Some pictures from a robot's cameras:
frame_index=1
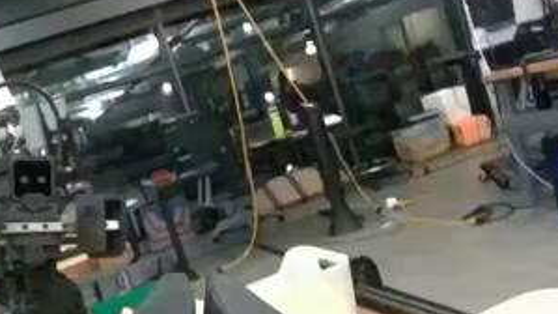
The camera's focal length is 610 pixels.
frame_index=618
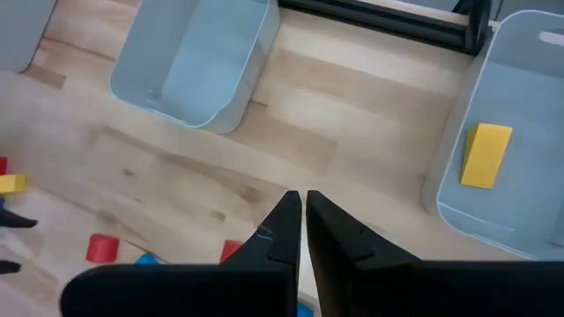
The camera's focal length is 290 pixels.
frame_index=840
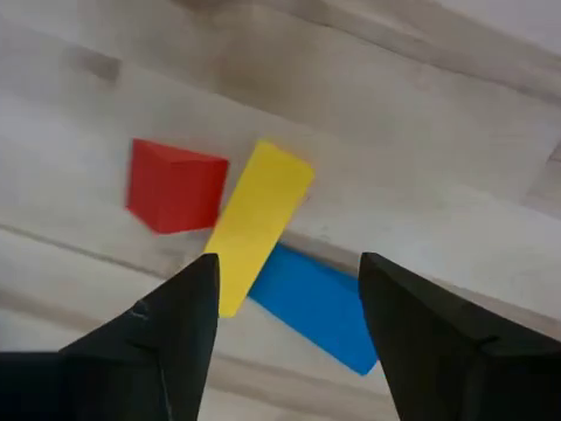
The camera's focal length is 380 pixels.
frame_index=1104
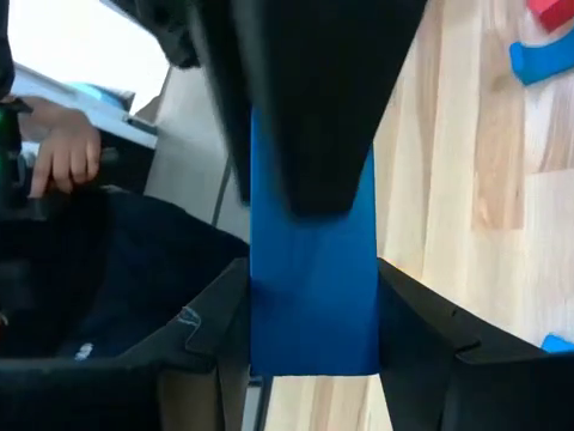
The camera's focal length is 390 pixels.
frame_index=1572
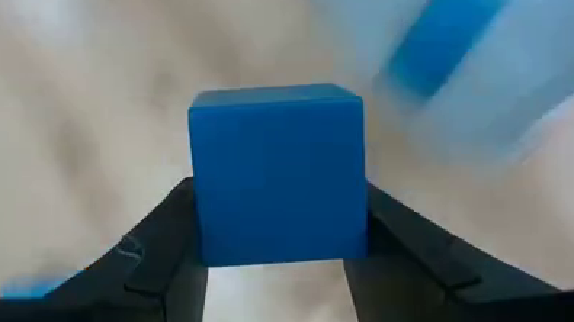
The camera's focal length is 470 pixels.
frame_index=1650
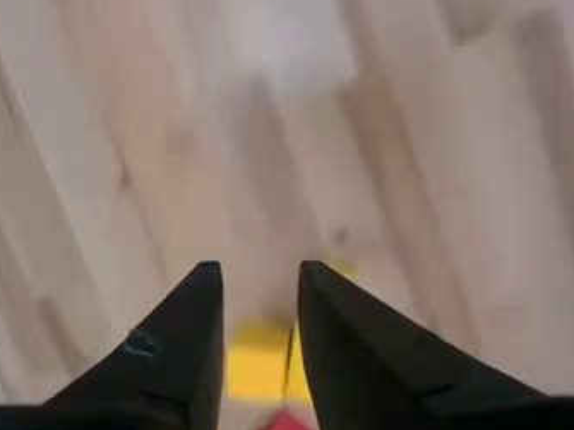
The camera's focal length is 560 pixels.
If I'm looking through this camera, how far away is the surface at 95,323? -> around 0.32 m
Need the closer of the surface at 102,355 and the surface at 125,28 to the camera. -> the surface at 125,28
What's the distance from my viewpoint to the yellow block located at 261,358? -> around 0.28 m
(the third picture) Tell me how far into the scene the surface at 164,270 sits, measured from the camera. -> around 0.17 m
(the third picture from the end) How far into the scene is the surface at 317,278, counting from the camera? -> around 0.09 m
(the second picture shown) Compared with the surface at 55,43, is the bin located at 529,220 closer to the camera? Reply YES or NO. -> YES
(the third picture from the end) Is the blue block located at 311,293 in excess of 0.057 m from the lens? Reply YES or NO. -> YES
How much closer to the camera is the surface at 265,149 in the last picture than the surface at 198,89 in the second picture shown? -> 0.09 m
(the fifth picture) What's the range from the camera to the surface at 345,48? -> around 0.27 m
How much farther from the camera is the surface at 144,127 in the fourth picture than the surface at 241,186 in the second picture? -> 3.34 m
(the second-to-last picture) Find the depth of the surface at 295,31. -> around 0.27 m
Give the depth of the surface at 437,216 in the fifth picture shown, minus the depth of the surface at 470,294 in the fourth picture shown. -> -0.07 m
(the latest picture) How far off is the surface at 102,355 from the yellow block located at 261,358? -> around 0.11 m
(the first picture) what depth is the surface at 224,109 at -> around 4.72 m
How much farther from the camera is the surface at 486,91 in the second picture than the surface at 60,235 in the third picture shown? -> 0.14 m
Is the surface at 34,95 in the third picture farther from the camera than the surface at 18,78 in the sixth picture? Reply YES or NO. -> NO
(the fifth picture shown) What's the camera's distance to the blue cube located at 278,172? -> around 0.08 m
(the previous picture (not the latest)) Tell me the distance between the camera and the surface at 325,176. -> around 0.08 m
